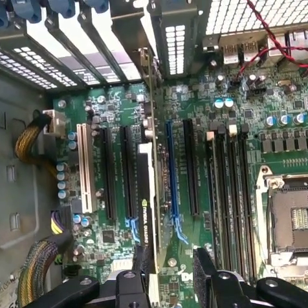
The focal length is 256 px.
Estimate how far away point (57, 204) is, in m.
0.265
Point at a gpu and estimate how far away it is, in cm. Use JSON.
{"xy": [150, 195], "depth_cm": 17.1}
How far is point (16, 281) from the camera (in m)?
0.198
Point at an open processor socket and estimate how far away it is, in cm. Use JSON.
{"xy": [300, 221], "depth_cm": 23.2}
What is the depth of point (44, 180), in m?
0.249
